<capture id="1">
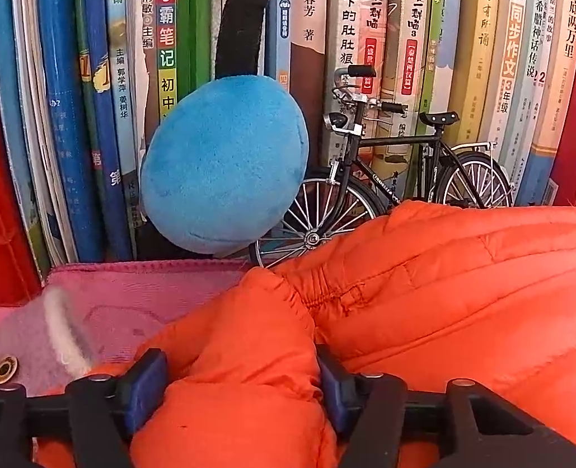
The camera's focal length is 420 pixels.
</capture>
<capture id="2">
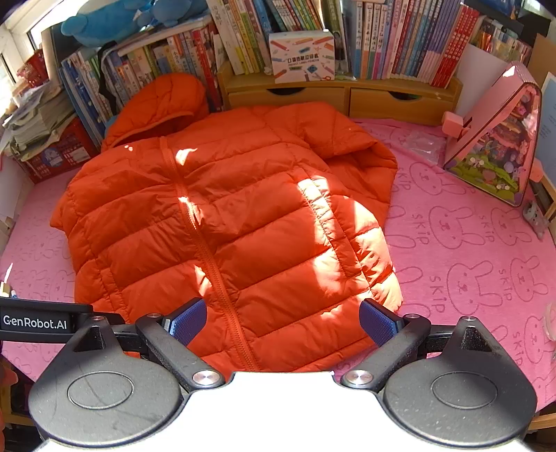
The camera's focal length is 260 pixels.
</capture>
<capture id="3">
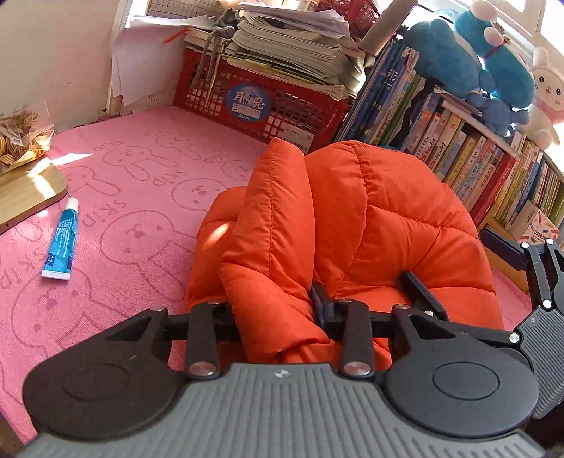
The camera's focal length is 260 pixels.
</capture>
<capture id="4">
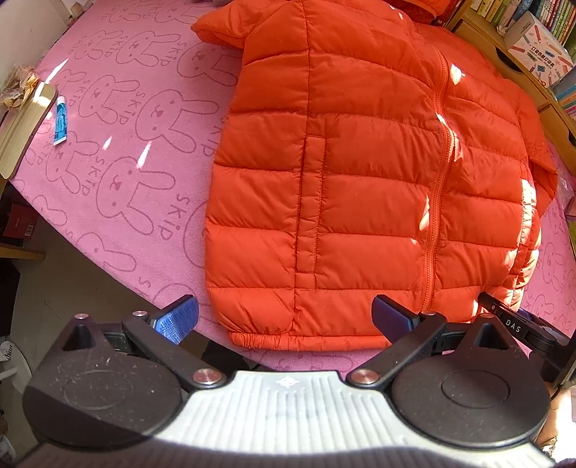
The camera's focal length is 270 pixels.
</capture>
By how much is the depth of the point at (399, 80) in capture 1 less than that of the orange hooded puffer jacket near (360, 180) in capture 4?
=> 6.6 cm.
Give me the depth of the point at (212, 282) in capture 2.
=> Around 35.1 cm.
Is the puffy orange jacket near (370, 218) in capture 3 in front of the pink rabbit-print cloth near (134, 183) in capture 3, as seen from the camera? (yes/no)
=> Yes.
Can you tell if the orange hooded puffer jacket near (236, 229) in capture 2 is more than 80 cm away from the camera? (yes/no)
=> No.
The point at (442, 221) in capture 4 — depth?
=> Around 31.1 cm.
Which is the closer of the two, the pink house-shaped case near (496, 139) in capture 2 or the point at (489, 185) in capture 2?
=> The pink house-shaped case near (496, 139) in capture 2.
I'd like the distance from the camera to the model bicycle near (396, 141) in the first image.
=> Around 21.6 cm.
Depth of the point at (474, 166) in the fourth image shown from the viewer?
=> Around 27.8 cm.
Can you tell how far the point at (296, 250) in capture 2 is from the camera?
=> Around 32.7 cm.
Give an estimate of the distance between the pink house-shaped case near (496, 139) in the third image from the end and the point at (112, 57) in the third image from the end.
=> Around 73.4 cm.
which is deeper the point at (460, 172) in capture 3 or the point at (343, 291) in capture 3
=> The point at (460, 172) in capture 3.
